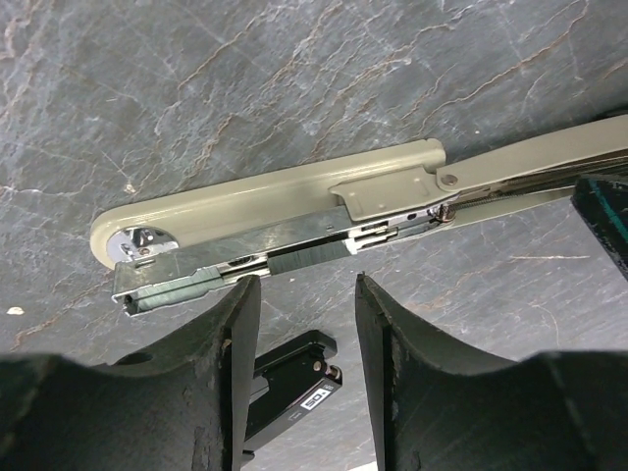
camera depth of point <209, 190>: 6.1 inches
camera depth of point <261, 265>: 5.9 inches
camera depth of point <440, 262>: 9.0 inches
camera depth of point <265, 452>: 17.0 inches
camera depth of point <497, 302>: 11.1 inches
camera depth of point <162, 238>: 6.1 inches
